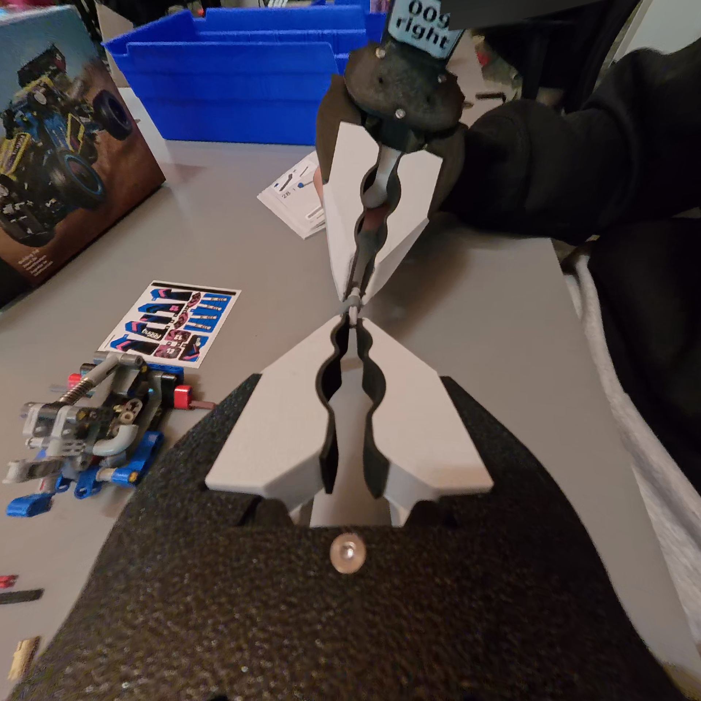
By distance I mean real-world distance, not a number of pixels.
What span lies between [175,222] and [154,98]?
21.8 centimetres

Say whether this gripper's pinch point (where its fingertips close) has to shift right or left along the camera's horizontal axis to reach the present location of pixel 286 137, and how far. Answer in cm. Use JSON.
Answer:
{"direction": "left", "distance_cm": 8.7}

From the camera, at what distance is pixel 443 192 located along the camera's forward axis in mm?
174

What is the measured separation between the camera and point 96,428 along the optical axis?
14.9 cm

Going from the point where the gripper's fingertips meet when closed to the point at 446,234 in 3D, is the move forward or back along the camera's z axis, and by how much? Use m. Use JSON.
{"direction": "forward", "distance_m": 0.135}

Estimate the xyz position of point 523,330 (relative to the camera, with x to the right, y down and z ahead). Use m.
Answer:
(0.130, -0.015, 0.221)

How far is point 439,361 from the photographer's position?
0.21m

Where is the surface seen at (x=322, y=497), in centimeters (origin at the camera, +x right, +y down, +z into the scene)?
(-1.6, 8.1, 16.2)

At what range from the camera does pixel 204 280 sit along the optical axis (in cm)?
26.4

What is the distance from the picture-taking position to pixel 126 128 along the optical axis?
30.3cm

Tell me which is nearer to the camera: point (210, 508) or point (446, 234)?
point (210, 508)

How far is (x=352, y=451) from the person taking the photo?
0.575 ft

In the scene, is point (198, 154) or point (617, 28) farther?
point (617, 28)

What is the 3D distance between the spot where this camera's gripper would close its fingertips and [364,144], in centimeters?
10.6

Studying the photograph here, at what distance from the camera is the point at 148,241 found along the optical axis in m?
0.30

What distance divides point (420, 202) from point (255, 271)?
16.1 cm

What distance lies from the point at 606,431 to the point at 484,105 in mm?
526

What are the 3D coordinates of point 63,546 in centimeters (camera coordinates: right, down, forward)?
(-14.9, 10.2, 15.2)

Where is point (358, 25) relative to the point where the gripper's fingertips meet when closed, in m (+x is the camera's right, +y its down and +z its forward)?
(0.012, -0.472, 0.286)

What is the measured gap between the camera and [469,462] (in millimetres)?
69

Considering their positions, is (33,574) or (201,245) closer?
(33,574)

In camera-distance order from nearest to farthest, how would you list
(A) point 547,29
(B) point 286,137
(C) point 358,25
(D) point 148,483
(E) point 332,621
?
(E) point 332,621, (D) point 148,483, (B) point 286,137, (C) point 358,25, (A) point 547,29

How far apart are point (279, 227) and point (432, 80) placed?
18.0cm

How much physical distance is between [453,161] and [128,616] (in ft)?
0.74

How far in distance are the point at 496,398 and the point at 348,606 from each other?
0.17 metres

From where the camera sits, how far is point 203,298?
0.824 ft

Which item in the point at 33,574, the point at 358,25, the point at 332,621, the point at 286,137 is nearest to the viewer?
the point at 332,621
